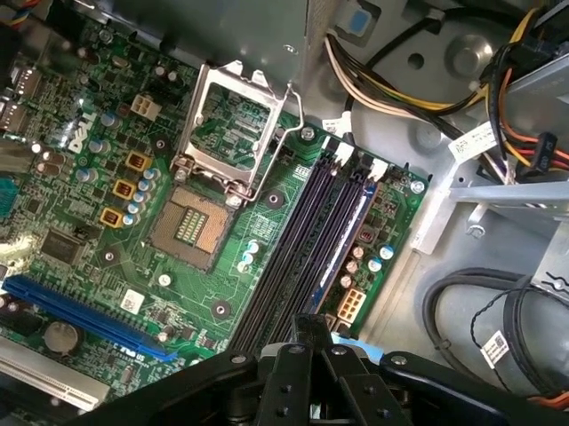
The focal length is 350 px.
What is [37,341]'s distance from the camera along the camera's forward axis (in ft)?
0.712

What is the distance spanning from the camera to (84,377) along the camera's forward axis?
21.4 cm

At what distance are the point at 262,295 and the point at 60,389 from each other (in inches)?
5.10

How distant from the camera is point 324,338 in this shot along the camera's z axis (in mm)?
132

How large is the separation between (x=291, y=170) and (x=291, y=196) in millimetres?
15

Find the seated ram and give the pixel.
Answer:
[342,232]

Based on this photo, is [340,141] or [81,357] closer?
[340,141]

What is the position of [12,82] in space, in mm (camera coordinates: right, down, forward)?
(-158, -78, 202)

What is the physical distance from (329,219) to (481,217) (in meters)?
0.102

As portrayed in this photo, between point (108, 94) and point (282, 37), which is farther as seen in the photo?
point (108, 94)

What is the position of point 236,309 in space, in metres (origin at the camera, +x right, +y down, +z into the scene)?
(-0.030, 0.057, 0.215)

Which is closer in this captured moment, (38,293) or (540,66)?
(540,66)

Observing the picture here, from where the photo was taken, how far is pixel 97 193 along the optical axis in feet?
0.695

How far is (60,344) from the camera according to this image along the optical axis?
0.211 meters

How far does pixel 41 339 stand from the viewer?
0.217 m

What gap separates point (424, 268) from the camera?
227 millimetres

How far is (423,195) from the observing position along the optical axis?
0.687 ft

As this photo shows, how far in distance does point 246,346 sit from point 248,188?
9.4 cm
